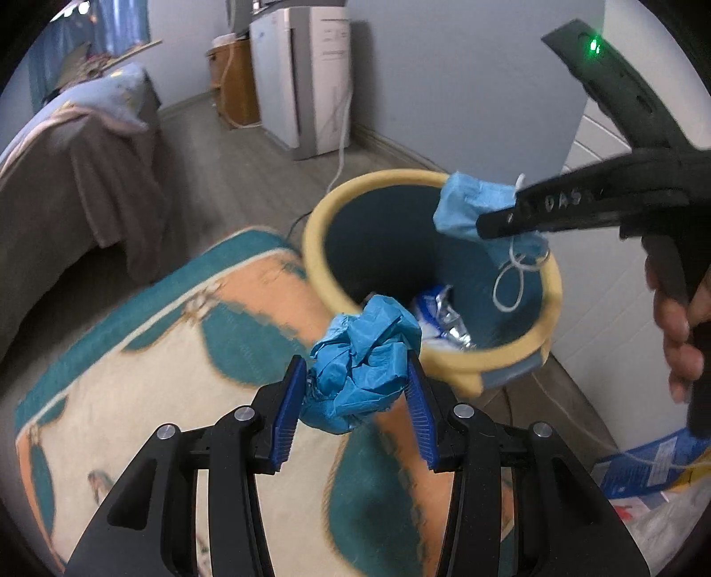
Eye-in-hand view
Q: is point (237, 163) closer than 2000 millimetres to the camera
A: Yes
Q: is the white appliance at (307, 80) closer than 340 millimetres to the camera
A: No
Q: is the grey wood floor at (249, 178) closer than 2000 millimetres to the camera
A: Yes
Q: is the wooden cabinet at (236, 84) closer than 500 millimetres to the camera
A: No
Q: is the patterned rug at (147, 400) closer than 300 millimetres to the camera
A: Yes
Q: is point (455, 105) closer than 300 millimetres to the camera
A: No
